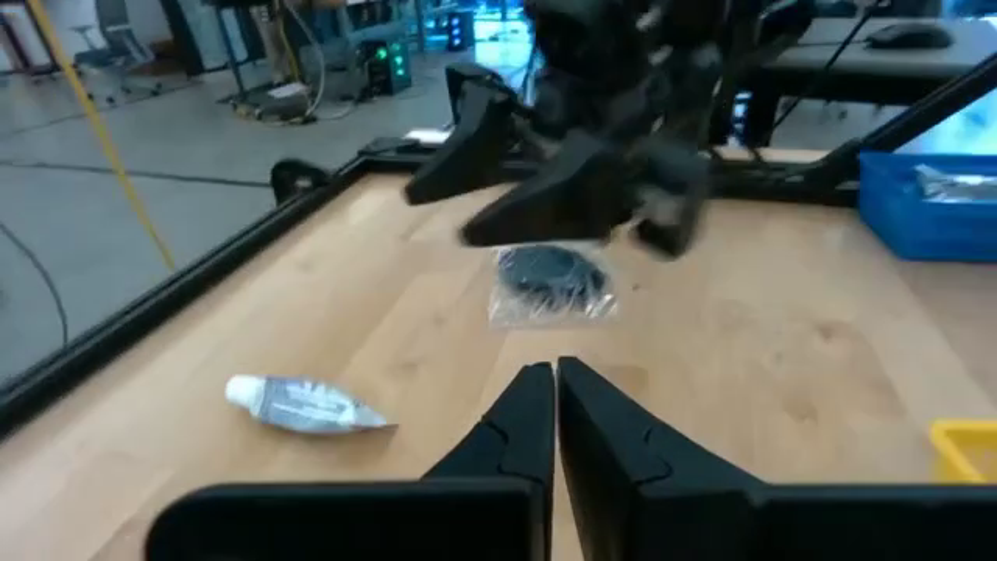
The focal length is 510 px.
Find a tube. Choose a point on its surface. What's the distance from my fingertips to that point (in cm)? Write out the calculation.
Where the fingertips would meet: at (549, 374), depth ≈ 11.0 cm
Tube: at (304, 405), depth ≈ 27.4 cm
Ahead = object depth − fingertip depth = 27.4 − 11.0 = 16.4 cm
Right of the fingertips ≈ -11.8 cm
Down from the fingertips ≈ 4.7 cm
Straight-line distance = √(ahead² + right² + down²) = √(16.4² + (-11.8)² + 4.7²) = 20.7 cm
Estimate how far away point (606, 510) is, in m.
0.070
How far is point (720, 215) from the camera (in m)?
0.490
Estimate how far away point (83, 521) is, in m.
0.243
